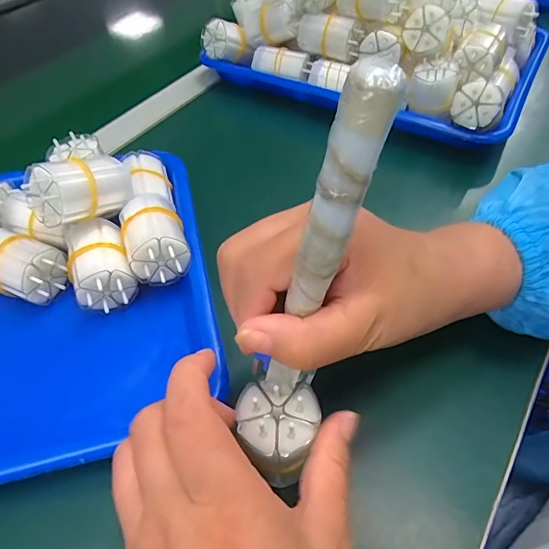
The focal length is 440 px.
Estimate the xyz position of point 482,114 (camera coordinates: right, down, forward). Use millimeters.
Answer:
(176, -135, 371)

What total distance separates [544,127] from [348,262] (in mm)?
781

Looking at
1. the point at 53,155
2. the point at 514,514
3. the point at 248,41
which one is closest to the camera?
the point at 53,155

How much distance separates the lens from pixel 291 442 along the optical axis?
19.8 cm

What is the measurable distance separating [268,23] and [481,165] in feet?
0.827

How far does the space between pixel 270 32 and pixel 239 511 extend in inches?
17.62

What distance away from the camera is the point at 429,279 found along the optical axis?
195 mm

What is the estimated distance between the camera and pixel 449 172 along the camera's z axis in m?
0.405

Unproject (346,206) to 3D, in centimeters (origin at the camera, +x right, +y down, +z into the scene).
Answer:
(2.4, -2.2, 14.3)

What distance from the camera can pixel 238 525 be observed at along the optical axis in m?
0.144

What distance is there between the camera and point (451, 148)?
1.344ft

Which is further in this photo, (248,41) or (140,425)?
(248,41)

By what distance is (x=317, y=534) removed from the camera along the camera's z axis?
0.165m

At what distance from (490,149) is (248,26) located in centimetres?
27.8

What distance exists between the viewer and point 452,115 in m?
0.382

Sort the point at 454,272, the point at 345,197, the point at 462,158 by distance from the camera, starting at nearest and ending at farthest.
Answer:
1. the point at 345,197
2. the point at 454,272
3. the point at 462,158

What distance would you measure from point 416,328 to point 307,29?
0.357 metres

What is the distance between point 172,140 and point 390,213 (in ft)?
0.794

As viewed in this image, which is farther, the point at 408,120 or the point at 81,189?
the point at 408,120

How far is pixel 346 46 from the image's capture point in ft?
1.404

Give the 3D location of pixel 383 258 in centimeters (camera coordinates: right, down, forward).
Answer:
(4.6, -0.7, 18.4)

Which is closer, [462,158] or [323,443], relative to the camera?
[323,443]

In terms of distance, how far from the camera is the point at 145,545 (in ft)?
0.522
